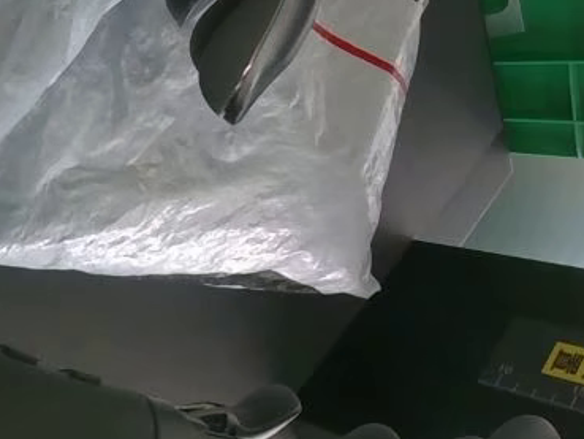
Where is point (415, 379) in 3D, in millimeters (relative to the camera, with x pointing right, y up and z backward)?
(63, -82, -340)

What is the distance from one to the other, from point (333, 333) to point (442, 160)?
0.147m

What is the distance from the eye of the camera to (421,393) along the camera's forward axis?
1.087ft

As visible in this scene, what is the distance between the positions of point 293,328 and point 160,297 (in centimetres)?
8.7

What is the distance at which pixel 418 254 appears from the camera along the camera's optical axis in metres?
0.414

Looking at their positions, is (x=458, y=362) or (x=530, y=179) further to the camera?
(x=530, y=179)

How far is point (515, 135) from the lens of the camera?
51.6 cm

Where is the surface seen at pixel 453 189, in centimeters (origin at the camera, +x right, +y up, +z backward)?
(11.2, 2.1, -46.4)

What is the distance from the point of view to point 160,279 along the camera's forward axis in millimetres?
292

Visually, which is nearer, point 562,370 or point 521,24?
point 562,370

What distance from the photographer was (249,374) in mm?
334

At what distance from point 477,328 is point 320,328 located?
85 millimetres

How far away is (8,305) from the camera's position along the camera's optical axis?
9.66 inches

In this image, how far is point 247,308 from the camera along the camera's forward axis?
33.0 centimetres

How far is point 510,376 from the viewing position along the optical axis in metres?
0.318

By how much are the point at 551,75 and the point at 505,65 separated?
1.35 inches

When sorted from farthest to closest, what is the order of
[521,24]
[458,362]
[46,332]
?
1. [521,24]
2. [458,362]
3. [46,332]

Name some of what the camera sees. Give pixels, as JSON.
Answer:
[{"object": "package", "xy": [117, 118]}]
